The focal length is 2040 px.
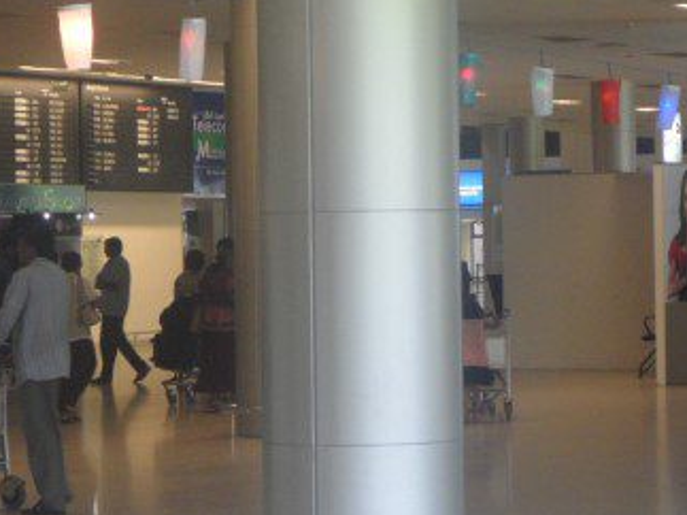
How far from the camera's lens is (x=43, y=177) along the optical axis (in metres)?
24.3

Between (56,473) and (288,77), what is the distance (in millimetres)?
4851

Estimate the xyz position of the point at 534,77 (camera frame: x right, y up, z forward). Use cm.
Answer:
(193, 182, 2053)

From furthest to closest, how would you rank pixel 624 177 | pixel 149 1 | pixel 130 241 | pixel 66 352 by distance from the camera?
1. pixel 130 241
2. pixel 624 177
3. pixel 149 1
4. pixel 66 352

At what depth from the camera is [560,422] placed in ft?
54.3

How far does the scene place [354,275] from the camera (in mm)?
6879

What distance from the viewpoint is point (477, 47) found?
24796 mm

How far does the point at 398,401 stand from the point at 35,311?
459cm

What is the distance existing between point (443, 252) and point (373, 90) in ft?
2.01

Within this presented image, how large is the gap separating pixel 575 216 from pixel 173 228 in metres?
7.58

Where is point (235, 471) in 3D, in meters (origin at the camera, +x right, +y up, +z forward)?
(-0.71, -1.40, 13.41)

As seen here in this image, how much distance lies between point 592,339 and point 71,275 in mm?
8278

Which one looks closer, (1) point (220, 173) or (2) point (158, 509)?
(2) point (158, 509)

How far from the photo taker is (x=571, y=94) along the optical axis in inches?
1260

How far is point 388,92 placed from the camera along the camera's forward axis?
688cm

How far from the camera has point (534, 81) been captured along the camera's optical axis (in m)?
20.5

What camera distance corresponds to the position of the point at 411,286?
6918mm

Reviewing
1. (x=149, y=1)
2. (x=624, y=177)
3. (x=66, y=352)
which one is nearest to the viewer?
(x=66, y=352)

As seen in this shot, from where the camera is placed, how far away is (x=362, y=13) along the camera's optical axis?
6.86m

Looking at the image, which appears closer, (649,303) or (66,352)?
(66,352)

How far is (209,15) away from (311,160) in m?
14.4

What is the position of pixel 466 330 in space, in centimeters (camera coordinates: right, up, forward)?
(103, -61, 1703)

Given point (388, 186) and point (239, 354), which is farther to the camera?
point (239, 354)
